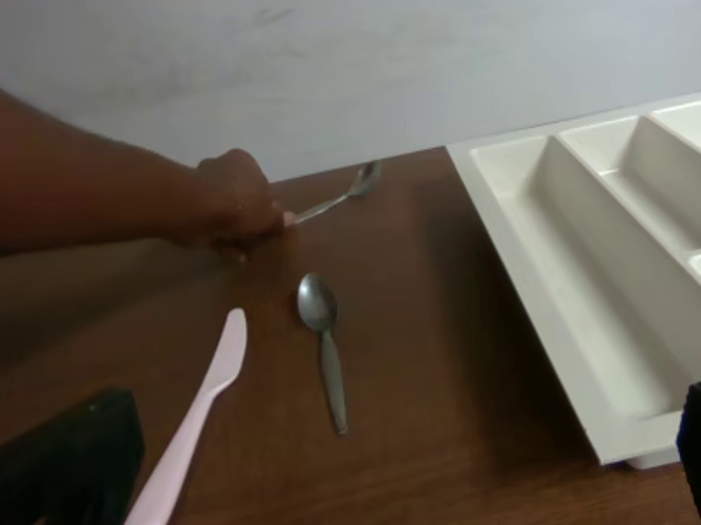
To push the metal spoon seen at (317, 306) away from the white knife seen at (169, 481), should I put my hand on the right or left side of the metal spoon seen at (317, 306), as seen from the camera?
=> Left
Gripper's leading side when heading for the metal spoon seen at (317, 306), camera view: left or right?
=> Left
Working up from the photo's lower edge, would the white knife seen at (169, 481) be met later than the metal spoon seen at (317, 306)?
=> No
